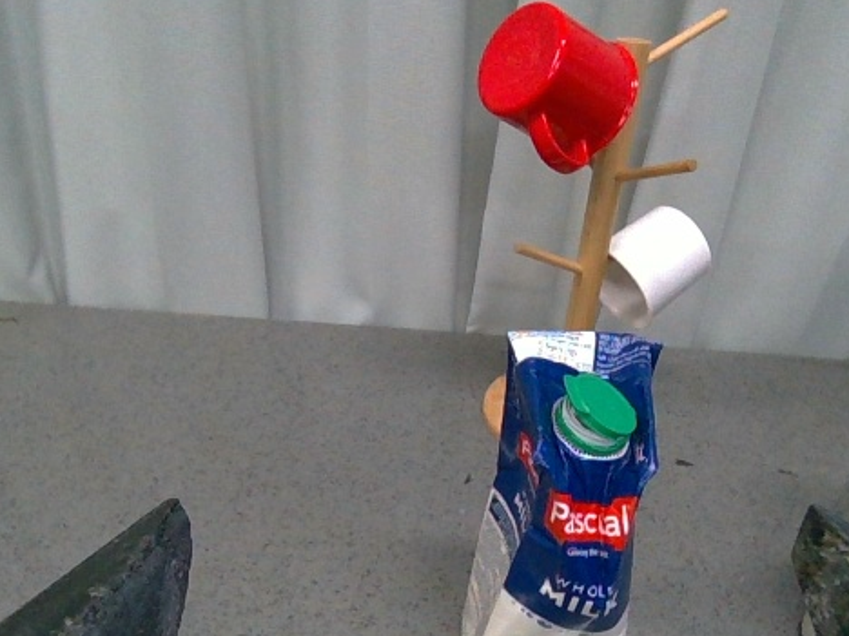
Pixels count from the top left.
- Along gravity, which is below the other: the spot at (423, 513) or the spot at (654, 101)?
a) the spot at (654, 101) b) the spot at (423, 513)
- b) the spot at (423, 513)
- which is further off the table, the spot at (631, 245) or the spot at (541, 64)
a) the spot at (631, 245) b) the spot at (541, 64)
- b) the spot at (541, 64)
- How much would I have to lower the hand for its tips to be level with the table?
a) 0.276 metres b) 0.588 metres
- a) 0.276 metres
